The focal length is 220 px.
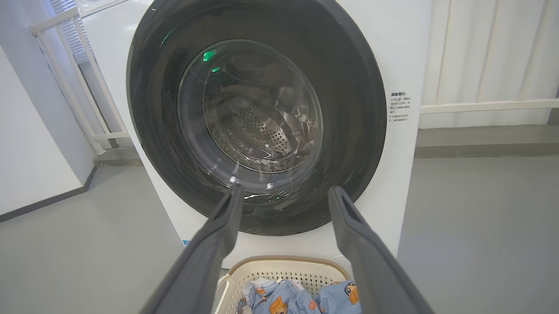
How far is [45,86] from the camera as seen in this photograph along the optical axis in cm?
126.9

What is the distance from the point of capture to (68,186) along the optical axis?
4.279 ft

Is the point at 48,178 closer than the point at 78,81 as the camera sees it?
Yes

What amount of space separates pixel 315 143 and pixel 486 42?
3.648 ft

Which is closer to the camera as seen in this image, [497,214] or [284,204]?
[284,204]

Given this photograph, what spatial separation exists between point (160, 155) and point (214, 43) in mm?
257

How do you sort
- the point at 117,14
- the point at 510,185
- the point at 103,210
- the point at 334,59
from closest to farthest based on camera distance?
the point at 334,59
the point at 117,14
the point at 510,185
the point at 103,210

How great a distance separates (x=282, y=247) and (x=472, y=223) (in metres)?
0.65

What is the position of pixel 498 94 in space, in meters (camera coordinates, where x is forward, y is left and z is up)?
(0.987, -1.064, 0.312)

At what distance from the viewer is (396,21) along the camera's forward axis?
11.23 inches

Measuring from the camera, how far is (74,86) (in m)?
1.47

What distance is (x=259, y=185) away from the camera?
1.626 feet

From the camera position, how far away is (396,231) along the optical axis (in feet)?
1.44

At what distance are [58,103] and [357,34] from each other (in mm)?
1939

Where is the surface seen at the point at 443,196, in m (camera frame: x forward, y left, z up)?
(0.825, -0.645, -0.148)

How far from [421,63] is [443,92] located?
3.226 ft

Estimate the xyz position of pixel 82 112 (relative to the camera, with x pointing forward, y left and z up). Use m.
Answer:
(1.573, 1.474, 0.348)

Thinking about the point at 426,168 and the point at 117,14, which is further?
the point at 426,168

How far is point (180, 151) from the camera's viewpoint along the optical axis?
461mm

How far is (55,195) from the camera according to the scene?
1.28 m

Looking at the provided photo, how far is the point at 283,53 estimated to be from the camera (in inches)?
12.93

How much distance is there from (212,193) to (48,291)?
2.475 feet

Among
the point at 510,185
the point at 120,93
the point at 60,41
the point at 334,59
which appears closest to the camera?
the point at 334,59
